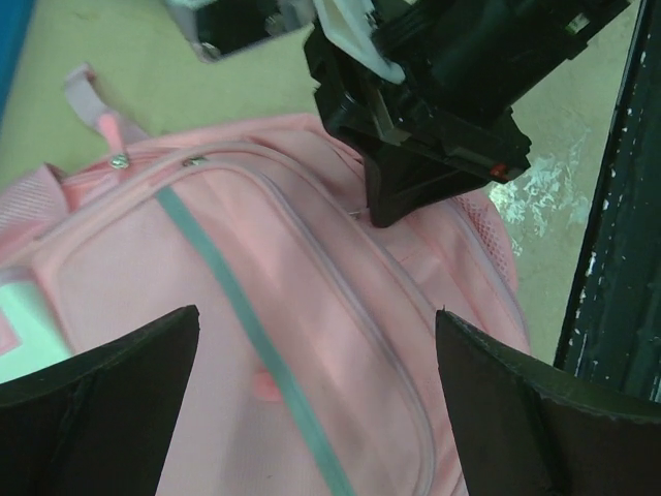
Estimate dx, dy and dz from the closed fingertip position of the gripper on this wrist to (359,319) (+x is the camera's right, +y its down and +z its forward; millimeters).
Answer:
(19, 9, 50)

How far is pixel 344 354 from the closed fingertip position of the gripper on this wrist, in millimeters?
59

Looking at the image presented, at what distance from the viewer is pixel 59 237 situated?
0.741 ft

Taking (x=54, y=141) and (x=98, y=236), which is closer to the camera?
(x=98, y=236)

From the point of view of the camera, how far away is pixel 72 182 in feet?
0.946

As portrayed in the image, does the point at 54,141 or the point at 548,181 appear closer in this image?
the point at 548,181

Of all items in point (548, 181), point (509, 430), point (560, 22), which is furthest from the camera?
point (548, 181)

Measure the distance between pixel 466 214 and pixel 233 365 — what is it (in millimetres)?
159

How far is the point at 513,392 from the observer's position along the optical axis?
83 millimetres

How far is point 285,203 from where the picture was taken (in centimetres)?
21.1

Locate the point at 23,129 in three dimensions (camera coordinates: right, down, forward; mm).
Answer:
(-269, -104, 341)

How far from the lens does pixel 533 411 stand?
0.244 feet

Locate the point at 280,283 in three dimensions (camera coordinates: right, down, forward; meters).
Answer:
(-0.029, 0.017, 0.207)

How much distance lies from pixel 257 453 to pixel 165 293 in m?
0.096

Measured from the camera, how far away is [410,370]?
20.2 centimetres

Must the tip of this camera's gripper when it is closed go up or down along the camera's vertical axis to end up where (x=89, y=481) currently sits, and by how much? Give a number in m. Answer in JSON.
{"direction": "down", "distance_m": 0.023}

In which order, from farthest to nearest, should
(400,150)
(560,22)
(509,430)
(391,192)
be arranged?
(391,192), (400,150), (560,22), (509,430)

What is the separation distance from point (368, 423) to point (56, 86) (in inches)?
14.57

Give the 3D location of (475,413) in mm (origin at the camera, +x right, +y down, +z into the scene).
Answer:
(35, 41, 101)

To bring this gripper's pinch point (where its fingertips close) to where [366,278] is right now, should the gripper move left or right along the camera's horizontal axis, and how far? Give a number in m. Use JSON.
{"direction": "right", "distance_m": 0.024}

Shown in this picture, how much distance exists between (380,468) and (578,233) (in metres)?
0.218

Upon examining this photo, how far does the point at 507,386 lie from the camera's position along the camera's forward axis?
86 millimetres

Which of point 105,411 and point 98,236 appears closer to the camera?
point 105,411

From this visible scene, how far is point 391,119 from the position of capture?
0.435 feet

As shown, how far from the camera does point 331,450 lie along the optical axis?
0.193m

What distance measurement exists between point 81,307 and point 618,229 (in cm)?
35.1

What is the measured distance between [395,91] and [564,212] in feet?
0.711
